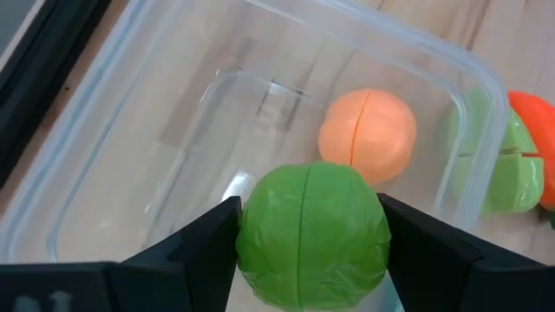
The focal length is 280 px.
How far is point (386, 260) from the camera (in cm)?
8.2
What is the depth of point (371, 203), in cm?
8.2
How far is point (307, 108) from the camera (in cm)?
18.6
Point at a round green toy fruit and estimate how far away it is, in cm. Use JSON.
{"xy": [312, 234], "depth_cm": 7.5}
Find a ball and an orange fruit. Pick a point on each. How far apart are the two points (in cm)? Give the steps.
Ball: at (259, 234), depth: about 7.9 cm
Orange fruit: at (367, 134), depth: about 13.3 cm
Gap in the image plane: about 5.7 cm
Depth gap = 13.3 - 7.9 = 5.4 cm
Distance = sqrt(gap in the image plane^2 + depth gap^2) = sqrt(5.7^2 + 5.4^2) = 7.9 cm
